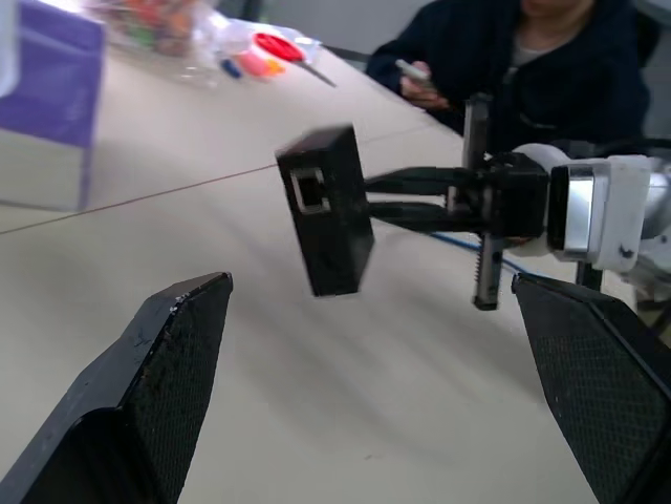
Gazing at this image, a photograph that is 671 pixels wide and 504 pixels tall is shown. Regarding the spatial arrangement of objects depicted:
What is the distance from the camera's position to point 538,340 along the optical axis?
0.296ft

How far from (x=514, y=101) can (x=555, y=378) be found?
0.880 meters

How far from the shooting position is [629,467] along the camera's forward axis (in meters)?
0.062

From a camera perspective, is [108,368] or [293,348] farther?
[293,348]

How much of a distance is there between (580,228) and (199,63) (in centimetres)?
41.3

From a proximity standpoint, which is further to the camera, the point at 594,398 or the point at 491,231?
the point at 491,231

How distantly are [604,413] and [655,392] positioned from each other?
0.042 ft

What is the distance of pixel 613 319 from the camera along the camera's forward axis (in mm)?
67

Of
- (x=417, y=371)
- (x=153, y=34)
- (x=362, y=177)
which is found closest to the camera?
(x=362, y=177)

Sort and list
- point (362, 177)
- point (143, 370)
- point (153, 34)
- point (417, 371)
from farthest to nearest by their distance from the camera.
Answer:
1. point (153, 34)
2. point (417, 371)
3. point (362, 177)
4. point (143, 370)

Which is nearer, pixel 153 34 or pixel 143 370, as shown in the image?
pixel 143 370

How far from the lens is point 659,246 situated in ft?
0.673

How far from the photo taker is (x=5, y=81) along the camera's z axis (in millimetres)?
183

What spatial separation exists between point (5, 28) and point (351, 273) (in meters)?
0.203

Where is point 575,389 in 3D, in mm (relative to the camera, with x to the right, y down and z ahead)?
(44, 25, 75)

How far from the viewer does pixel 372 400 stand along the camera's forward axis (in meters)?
0.224

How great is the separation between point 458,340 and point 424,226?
10.9 cm

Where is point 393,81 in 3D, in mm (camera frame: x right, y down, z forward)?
(115, -344, 814)

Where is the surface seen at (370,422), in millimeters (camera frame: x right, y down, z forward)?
(18, 87, 214)

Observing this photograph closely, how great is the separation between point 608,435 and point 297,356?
0.169 meters

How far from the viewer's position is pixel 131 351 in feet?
0.208

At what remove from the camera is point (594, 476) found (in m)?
0.070

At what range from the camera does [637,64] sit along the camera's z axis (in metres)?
0.809
